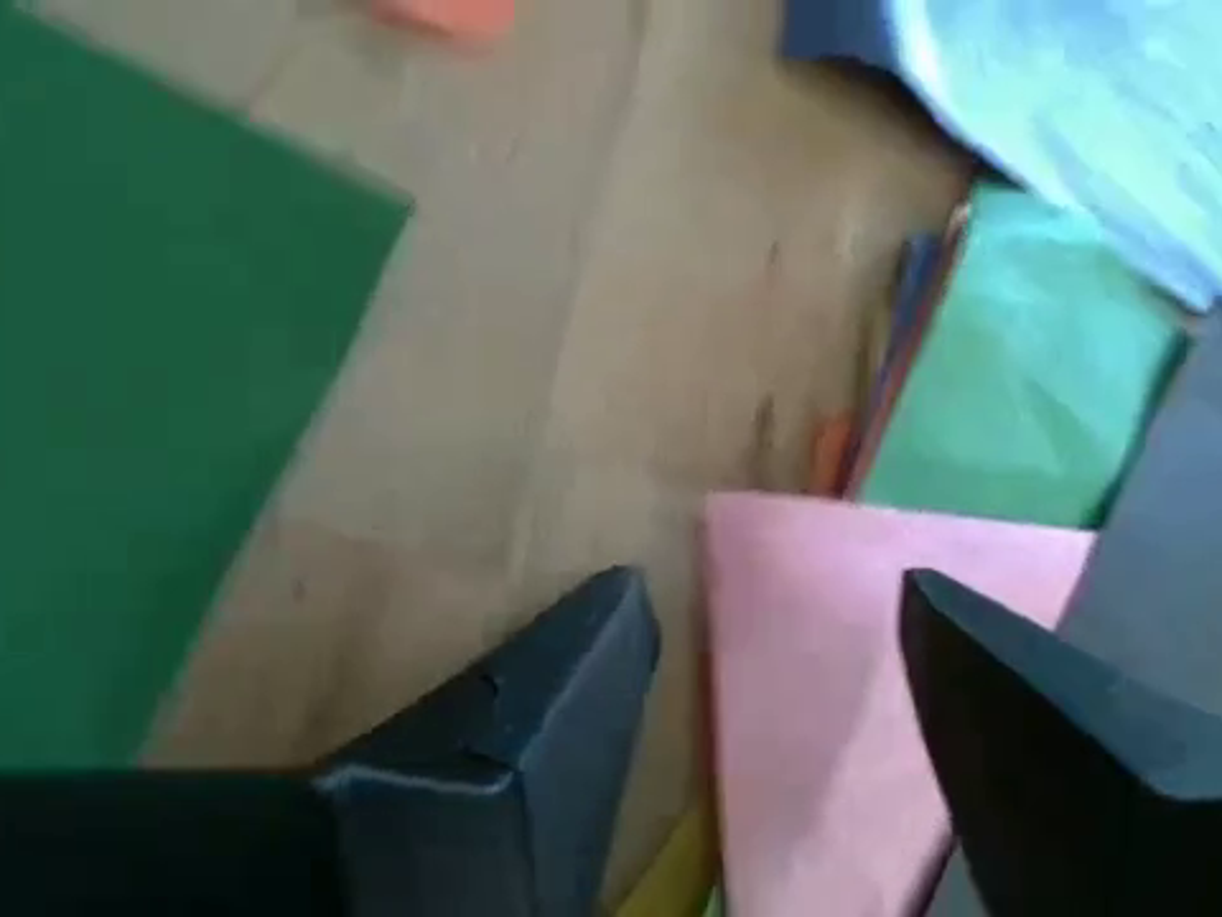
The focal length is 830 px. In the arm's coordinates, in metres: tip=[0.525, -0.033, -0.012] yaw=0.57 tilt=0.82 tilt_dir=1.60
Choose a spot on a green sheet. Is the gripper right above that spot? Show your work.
Green sheet: pixel (133, 255)
Where the gripper would land: (779, 602)
Offset right in the image ~ -0.077 m
Offset up in the image ~ 0.028 m
Image right, in the arm's axes = (cos(yaw), sin(yaw)) = (cos(0.57), sin(0.57)) = (0.842, 0.540)
Image up, in the arm's axes = (-sin(yaw), cos(yaw)) = (-0.540, 0.842)
Move = offset right * image right + offset up * image up = -0.077 * (0.842, 0.540) + 0.028 * (-0.540, 0.842) = (-0.080, -0.018) m
New position = tip + move = (0.525, -0.033) + (-0.080, -0.018) = (0.445, -0.051) m
Length of the move = sqrt((-0.080)**2 + (-0.018)**2) = 0.082 m
Lined up (within 0.02 m)? 0.082 >= 0.02, so no
